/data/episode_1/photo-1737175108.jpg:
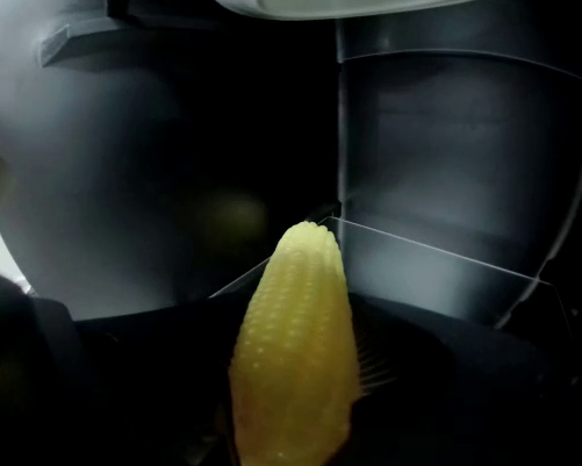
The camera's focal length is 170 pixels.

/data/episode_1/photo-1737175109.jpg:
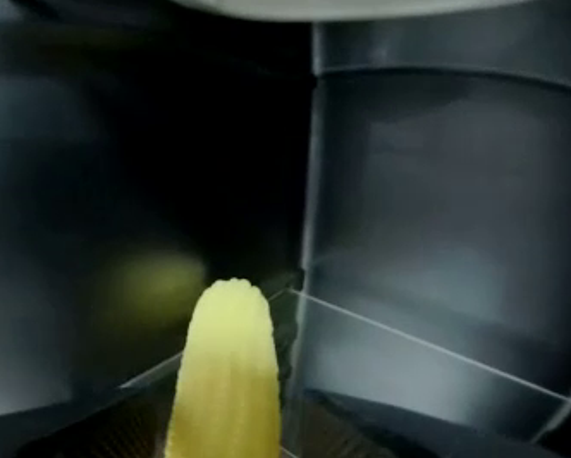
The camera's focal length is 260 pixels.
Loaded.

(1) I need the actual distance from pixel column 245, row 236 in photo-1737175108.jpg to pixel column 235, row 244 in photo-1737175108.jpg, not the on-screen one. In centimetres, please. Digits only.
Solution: 1.3
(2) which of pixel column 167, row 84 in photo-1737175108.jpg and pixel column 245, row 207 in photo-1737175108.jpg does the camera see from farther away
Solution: pixel column 245, row 207 in photo-1737175108.jpg
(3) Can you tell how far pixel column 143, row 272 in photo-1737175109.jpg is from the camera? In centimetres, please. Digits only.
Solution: 13.4
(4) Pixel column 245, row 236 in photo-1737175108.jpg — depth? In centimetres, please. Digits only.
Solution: 16.8
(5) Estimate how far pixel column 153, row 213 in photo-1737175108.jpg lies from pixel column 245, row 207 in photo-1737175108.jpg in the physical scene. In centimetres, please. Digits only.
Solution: 7.5
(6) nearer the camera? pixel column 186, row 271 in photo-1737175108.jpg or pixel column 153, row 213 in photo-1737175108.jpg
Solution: pixel column 153, row 213 in photo-1737175108.jpg
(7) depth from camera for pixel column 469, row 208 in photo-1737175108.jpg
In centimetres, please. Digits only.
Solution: 14.1
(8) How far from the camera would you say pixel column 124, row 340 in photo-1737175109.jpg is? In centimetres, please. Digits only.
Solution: 12.8
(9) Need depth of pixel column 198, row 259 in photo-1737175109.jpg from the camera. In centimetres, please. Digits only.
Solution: 16.8
